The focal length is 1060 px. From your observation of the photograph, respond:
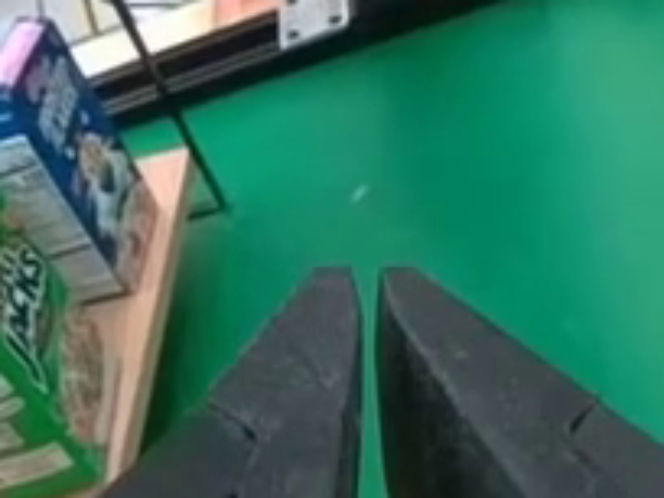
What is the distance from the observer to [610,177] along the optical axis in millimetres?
524

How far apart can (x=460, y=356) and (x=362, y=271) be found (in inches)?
17.72

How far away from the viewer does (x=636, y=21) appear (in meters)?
0.617

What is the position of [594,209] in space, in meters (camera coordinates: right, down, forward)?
(0.124, -0.020, 0.513)

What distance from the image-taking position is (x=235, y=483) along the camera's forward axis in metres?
0.064

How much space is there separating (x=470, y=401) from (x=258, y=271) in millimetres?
488

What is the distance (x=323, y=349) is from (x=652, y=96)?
513 millimetres

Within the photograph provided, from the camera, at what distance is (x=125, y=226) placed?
0.513 m

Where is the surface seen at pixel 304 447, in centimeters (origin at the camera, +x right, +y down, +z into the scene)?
(-0.2, 1.3, 6.9)

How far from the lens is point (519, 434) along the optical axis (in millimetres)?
72

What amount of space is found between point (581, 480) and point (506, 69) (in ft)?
1.903

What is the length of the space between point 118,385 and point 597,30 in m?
0.351

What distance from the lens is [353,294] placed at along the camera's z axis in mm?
99

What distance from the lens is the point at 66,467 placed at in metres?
0.411

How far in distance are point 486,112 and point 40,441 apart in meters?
0.317

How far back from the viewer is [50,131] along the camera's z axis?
1.532 ft

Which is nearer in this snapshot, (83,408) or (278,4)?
(83,408)

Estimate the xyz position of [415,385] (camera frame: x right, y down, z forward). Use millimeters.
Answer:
(6, 11, 86)

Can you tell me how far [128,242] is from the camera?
1.685 ft
